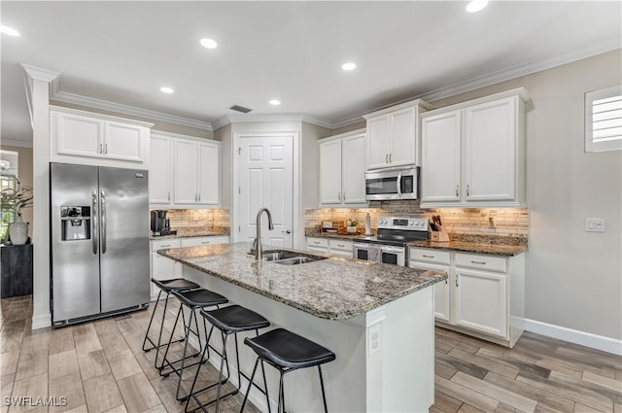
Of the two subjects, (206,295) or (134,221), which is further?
(134,221)

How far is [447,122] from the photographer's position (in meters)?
3.41

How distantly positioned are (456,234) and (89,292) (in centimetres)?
426

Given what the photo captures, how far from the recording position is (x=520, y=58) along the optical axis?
2984mm

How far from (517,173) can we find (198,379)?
10.9 ft

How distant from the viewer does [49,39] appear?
8.58ft

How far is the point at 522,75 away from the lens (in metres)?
3.19

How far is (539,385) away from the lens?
2207mm

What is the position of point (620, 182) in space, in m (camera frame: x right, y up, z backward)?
(2.68, 0.21, -2.67)

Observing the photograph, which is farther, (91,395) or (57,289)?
(57,289)

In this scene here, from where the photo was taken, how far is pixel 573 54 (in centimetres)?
287

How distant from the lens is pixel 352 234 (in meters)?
4.66

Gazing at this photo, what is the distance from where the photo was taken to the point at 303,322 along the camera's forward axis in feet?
5.60

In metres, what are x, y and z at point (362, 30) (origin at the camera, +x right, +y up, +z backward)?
(0.42, 1.43, -2.51)

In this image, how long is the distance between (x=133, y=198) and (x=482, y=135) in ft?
13.1

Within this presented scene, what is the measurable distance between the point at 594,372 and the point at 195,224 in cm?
510

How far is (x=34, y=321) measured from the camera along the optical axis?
3.25 meters

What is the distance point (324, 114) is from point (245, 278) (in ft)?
11.7

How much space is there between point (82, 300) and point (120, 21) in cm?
288

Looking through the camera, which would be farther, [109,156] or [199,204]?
[199,204]

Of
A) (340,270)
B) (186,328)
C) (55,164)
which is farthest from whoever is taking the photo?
(55,164)

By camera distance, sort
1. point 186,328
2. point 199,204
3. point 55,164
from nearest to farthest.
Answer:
1. point 186,328
2. point 55,164
3. point 199,204

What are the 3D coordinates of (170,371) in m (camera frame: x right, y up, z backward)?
(-1.10, -1.30, -2.42)
